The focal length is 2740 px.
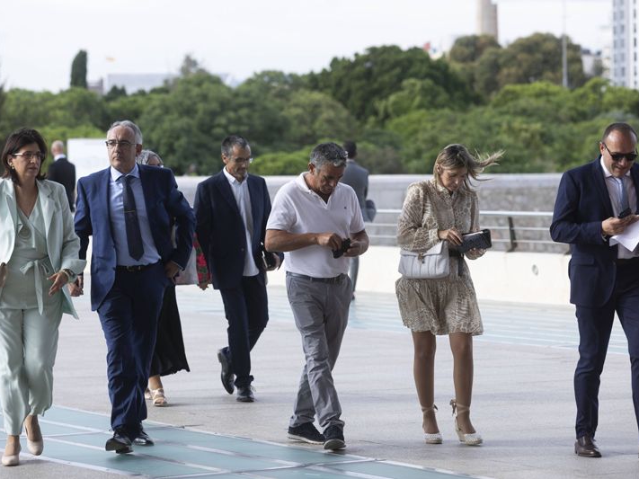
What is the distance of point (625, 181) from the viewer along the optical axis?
1467 centimetres

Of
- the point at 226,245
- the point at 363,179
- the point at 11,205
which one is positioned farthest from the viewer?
the point at 363,179

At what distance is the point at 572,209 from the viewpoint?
47.8 ft

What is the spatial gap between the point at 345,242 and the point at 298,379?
567 centimetres

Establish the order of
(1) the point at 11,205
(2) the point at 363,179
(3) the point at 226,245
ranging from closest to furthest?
(1) the point at 11,205
(3) the point at 226,245
(2) the point at 363,179

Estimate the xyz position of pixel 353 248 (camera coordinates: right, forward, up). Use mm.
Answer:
(189, 15124, -50)

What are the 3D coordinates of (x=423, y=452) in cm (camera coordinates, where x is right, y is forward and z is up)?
(56, 1470, -114)

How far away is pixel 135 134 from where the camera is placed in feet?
50.0

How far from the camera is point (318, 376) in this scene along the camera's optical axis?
49.0ft

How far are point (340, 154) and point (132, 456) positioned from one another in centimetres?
205

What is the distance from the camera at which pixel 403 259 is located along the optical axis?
15.6 m

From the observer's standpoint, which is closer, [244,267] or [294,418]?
[294,418]

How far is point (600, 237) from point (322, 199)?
1.92 m

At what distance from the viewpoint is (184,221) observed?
51.1 ft

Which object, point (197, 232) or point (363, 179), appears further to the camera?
point (363, 179)

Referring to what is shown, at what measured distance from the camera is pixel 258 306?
19079mm

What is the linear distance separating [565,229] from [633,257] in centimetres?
39

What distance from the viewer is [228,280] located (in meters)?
18.4

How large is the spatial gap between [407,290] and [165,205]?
146 centimetres

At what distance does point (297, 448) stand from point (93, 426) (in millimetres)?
1930

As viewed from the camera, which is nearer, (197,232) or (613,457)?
(613,457)

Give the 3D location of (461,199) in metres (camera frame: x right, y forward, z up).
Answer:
(0.81, 15.67, 0.23)

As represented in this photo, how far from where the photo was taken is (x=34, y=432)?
47.2 feet
